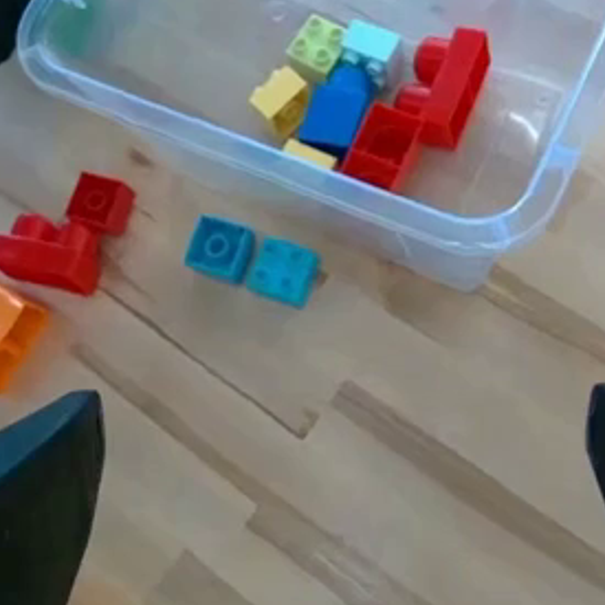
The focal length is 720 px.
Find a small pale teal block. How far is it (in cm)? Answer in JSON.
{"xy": [370, 42], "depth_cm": 42.3}
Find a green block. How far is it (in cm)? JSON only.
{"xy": [315, 47], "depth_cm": 44.1}
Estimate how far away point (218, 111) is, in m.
0.471
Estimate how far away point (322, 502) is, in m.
0.395
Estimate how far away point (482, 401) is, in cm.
39.1
